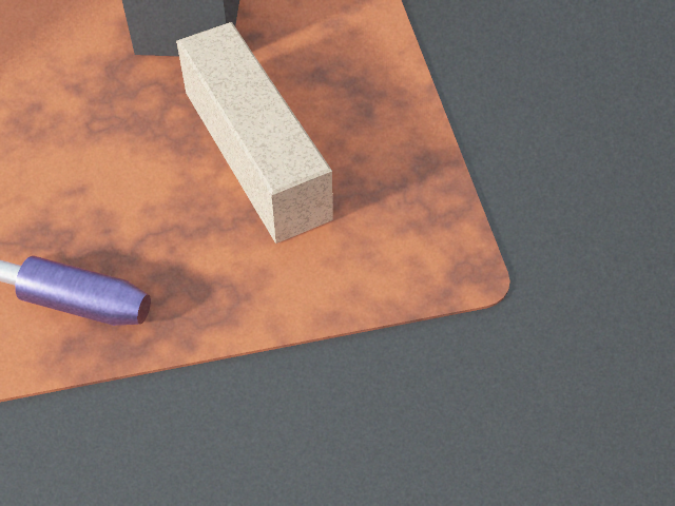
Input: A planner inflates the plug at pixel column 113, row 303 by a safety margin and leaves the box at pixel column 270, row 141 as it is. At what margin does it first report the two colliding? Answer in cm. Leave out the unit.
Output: 3.8
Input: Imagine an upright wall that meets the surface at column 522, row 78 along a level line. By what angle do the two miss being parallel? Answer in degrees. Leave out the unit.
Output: 90
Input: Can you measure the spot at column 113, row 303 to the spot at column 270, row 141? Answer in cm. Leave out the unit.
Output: 6.0
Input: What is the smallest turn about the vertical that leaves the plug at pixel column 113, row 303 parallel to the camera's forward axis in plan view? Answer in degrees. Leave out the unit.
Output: 73
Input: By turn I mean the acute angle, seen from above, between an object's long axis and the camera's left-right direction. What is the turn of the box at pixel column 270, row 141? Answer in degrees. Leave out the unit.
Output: 62
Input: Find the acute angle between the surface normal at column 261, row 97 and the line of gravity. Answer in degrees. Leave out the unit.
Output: 0
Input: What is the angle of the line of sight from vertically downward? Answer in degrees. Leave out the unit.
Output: 35
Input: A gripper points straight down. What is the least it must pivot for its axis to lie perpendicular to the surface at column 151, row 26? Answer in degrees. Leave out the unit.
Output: 90
